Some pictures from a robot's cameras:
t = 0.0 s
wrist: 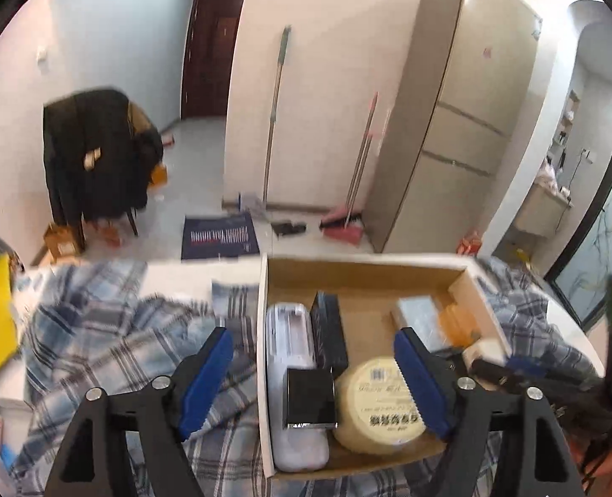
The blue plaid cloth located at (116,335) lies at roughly 0.17 m from the camera.
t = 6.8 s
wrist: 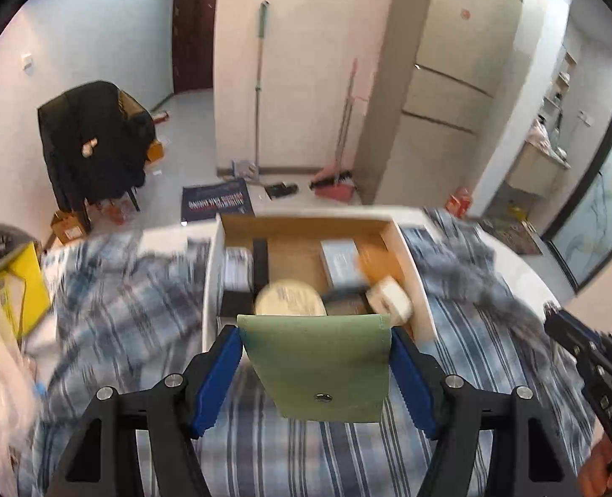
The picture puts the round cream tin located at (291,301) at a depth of 0.24 m.
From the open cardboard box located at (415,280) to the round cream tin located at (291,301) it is 0.15 m.
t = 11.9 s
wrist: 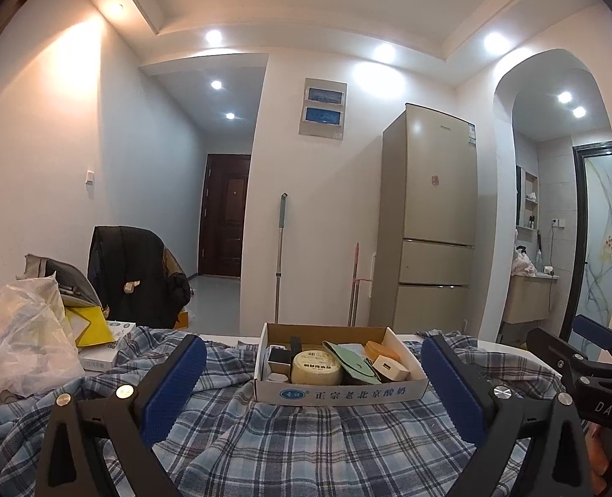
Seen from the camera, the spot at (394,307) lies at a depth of 1.40 m.
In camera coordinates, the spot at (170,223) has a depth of 3.07 m.
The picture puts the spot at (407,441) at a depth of 0.21 m.
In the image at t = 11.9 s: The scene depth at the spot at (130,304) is 1.17 m.
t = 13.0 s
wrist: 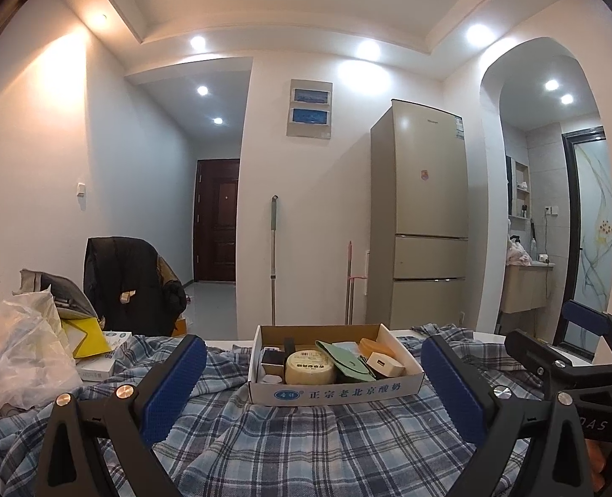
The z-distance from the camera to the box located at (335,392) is 0.29 m.
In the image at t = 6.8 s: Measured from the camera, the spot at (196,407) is 0.06 m away.
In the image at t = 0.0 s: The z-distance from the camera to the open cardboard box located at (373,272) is 0.26 m.
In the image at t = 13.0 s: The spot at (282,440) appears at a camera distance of 0.22 m.
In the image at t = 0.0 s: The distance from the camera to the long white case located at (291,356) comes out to 0.19 m.
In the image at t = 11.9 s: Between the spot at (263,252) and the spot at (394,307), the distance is 0.93 m.
